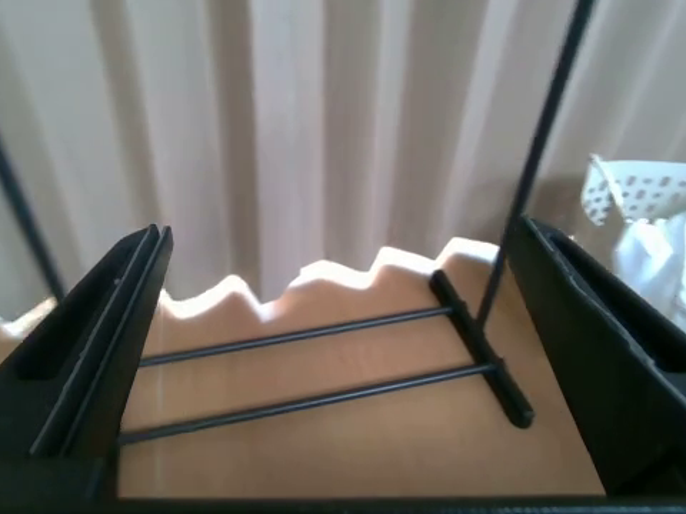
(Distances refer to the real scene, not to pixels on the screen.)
| distance from the spot at x=498, y=319 to the spot at x=440, y=347 | 169 millimetres |
| distance from the spot at x=472, y=474 to the spot at x=45, y=254 | 760 millimetres |
| distance from the spot at x=156, y=87 to the spot at x=438, y=284 | 747 millimetres |
| range to the spot at x=438, y=284 | 1148 millimetres |
| lens-to-spot at x=45, y=254 distance | 623 millimetres |
| depth reading for the spot at x=440, y=347 | 1025 millimetres |
